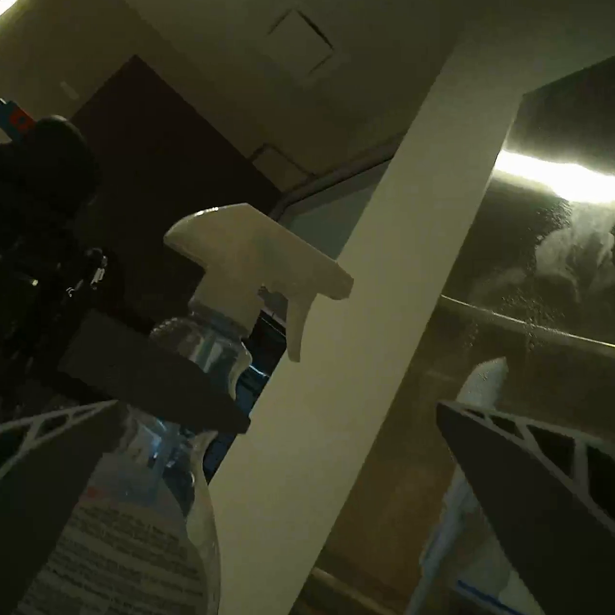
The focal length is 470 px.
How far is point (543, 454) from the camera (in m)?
0.081
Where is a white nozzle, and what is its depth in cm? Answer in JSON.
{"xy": [246, 254], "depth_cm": 22.0}
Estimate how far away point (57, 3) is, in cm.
194.7
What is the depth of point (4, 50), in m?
1.827
